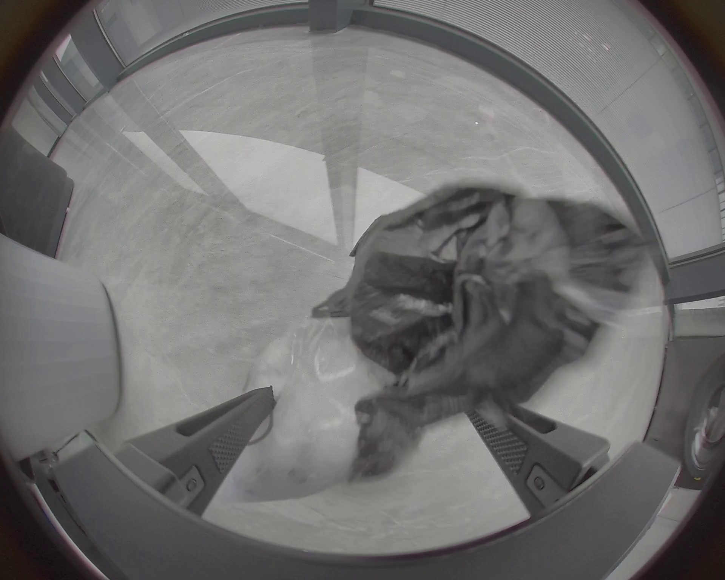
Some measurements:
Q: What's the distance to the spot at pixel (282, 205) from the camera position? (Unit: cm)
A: 21.4 cm.
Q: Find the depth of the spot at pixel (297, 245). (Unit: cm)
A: 21.1 cm.
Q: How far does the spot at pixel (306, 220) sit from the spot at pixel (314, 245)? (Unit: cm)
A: 3.2 cm.
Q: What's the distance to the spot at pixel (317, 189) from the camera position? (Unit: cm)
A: 21.5 cm.
